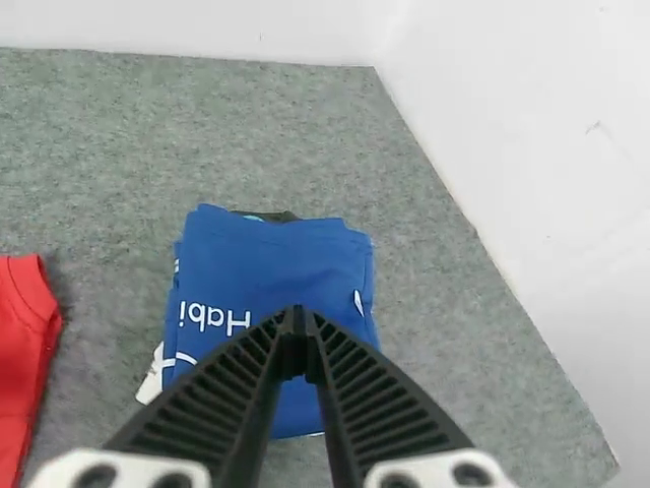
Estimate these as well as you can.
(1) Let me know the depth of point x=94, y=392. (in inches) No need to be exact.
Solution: About 13 inches from the camera.
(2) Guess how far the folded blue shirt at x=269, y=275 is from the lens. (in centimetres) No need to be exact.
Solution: Somewhere near 36 centimetres.
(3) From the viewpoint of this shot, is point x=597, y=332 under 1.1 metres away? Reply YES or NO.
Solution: YES
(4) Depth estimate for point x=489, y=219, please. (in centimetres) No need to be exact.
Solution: I'd say 57 centimetres.
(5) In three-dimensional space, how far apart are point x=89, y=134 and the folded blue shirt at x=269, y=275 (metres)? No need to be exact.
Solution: Straight line: 0.24 metres.
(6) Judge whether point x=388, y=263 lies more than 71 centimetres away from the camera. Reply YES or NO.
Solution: NO
